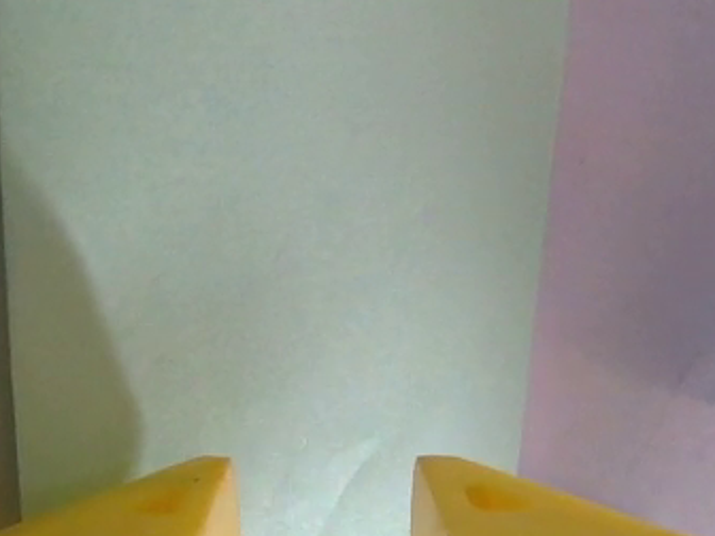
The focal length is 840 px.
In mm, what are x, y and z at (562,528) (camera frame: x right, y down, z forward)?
(18, 22, 75)

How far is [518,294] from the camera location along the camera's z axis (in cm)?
14.7

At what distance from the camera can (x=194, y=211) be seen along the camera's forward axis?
9.0cm

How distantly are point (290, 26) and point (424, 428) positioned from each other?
0.231 ft

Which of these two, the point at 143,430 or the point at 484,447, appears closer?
the point at 143,430

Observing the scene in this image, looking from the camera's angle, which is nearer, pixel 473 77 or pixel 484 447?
pixel 473 77

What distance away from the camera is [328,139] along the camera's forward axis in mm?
102

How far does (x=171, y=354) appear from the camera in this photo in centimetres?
9.3

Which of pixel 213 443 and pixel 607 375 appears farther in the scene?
pixel 607 375

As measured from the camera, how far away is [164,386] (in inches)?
3.71

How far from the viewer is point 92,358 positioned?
8.6 cm

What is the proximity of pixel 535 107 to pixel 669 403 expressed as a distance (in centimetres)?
11.2

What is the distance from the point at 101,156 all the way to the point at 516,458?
0.11 metres

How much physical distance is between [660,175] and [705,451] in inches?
4.28

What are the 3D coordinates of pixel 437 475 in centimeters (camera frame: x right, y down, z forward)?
(0.8, 2.0, 8.6)

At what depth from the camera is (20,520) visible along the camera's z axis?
85 millimetres

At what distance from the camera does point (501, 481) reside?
0.09 meters

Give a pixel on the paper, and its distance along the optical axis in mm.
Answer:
(290, 105), 96 mm
